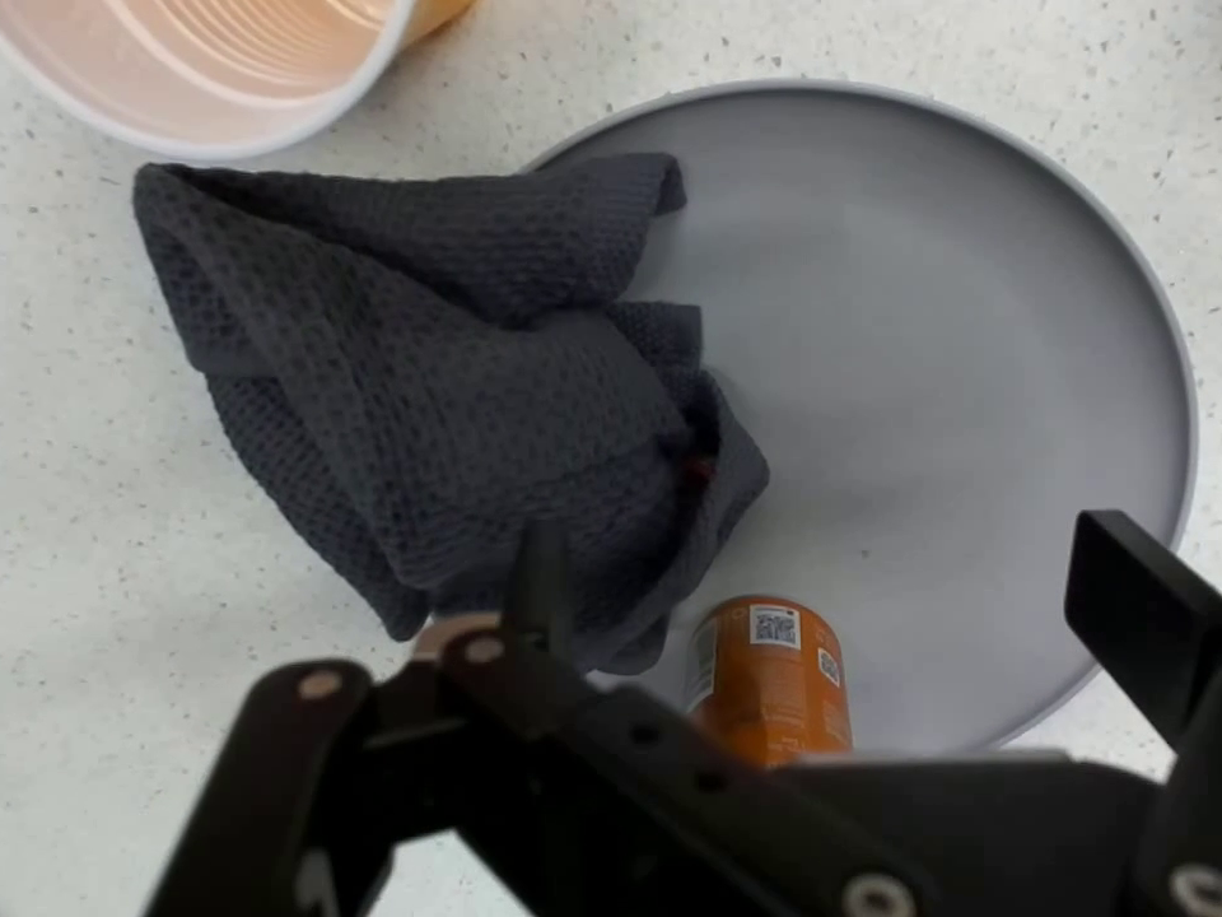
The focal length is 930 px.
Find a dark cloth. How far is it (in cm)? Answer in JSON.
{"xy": [434, 394], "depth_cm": 22.6}
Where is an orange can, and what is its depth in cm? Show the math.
Location: (773, 687)
Opposite edges: (694, 687), (844, 672)
Size in pixels = sqrt((844 - 694)**2 + (687 - 672)**2) = 151 px
Physical size ~ 5.2 cm
Distance from the camera = focal length * physical size / size in pixels = 930 * 5.2 / 151 = 32.0 cm
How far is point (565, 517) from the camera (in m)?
0.247
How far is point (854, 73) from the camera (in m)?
0.267
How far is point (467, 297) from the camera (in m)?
0.265
